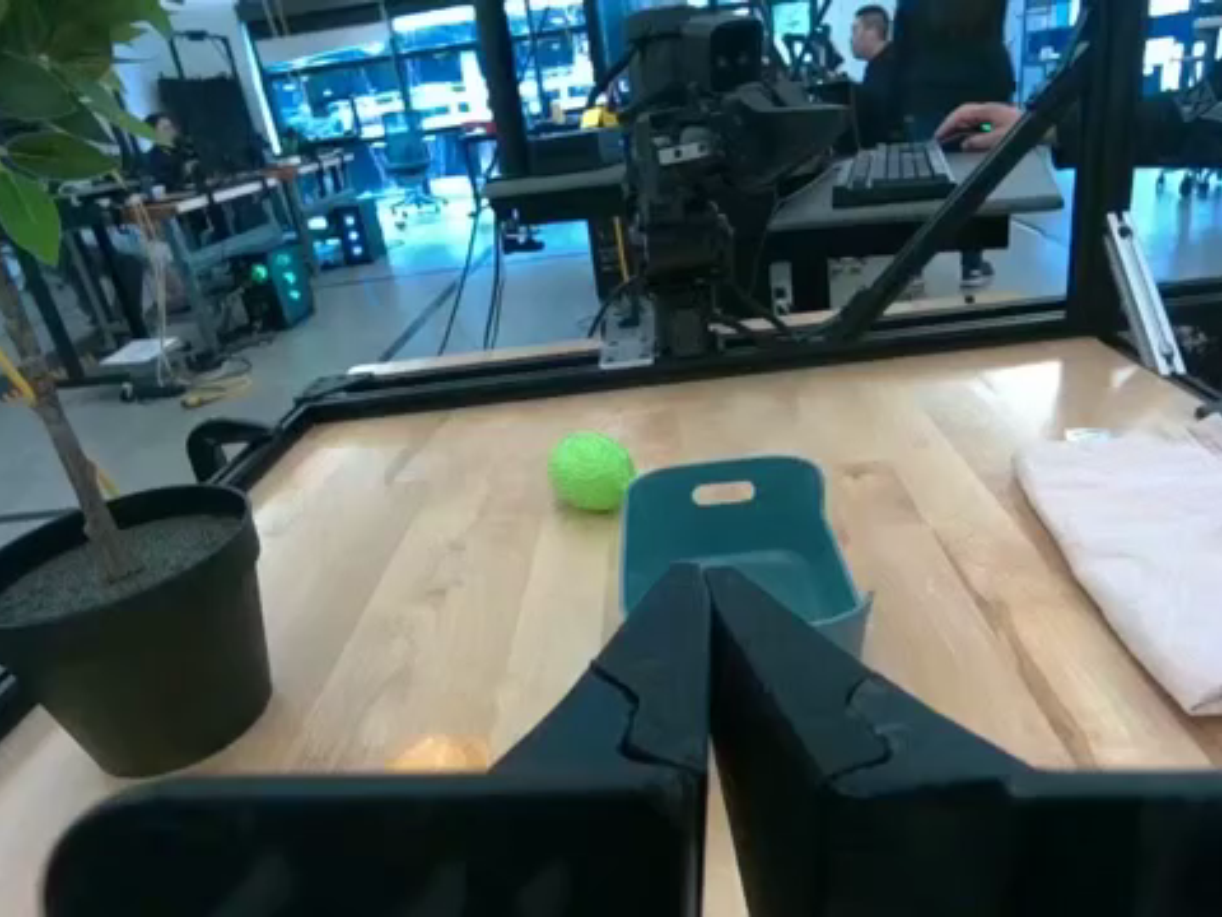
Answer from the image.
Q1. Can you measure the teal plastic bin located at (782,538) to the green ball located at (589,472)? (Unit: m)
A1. approx. 0.141 metres

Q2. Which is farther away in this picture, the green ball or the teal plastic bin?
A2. the green ball

